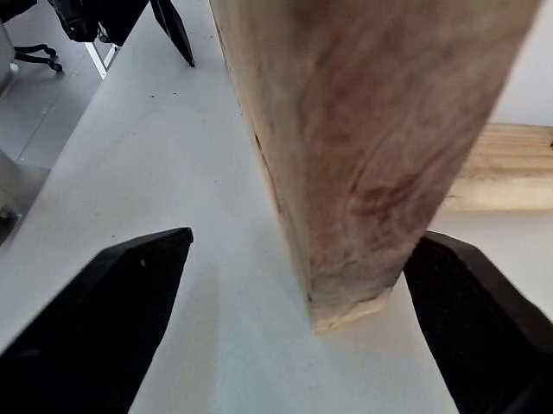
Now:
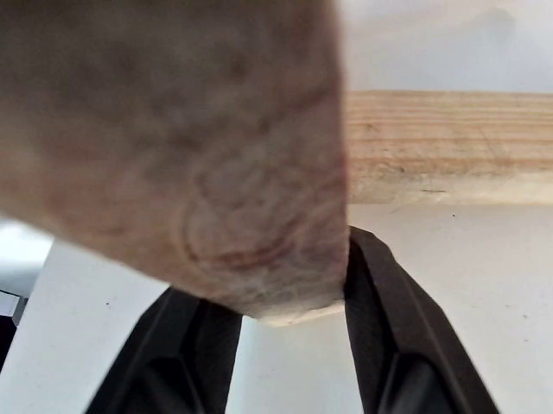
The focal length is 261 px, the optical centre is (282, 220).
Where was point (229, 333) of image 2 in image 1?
on the gripper
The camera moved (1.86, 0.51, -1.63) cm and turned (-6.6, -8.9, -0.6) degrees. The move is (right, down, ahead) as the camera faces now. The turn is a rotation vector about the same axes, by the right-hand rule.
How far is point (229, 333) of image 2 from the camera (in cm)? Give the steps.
In image 1: it moves with the camera, so can't triangulate
Depth by eye ≈ 7.2 cm
